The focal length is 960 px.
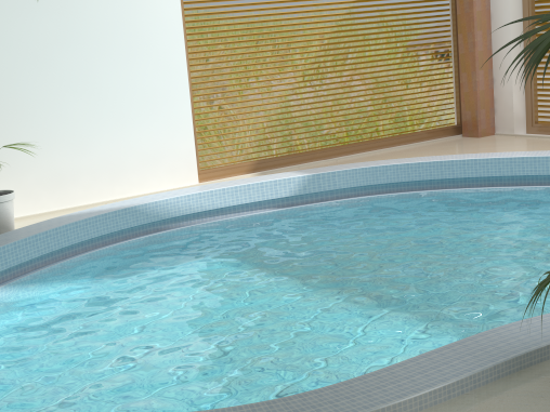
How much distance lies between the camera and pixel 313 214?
984 centimetres

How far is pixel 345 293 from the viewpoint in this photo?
6.94m

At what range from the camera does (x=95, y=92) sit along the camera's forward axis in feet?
32.3

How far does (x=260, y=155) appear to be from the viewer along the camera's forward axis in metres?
18.3

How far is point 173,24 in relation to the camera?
1025cm

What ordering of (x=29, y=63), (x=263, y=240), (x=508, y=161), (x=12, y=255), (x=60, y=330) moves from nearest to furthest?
1. (x=60, y=330)
2. (x=12, y=255)
3. (x=263, y=240)
4. (x=29, y=63)
5. (x=508, y=161)

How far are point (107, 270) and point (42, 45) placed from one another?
264cm

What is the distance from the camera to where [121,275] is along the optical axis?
8010 millimetres

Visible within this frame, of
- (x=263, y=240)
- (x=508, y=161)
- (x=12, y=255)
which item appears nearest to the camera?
(x=12, y=255)

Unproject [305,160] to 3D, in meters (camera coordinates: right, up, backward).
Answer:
(0.37, 0.55, -11.62)

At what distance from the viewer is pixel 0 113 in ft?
30.6

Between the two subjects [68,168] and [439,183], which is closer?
[68,168]

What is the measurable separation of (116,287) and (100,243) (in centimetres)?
160

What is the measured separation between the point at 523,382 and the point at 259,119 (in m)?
14.0

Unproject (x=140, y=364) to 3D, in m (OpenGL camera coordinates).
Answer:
(-0.82, -0.97, -5.79)

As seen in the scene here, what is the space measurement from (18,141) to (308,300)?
401cm

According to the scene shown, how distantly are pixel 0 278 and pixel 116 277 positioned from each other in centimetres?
102

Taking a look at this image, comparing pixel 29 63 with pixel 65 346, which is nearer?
pixel 65 346

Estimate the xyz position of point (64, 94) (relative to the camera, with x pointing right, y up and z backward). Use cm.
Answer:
(-213, 113, -966)

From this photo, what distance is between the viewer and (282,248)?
8.49 m

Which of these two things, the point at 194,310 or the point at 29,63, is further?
the point at 29,63

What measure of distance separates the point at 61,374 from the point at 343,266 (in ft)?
8.98

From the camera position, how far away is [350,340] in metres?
5.94
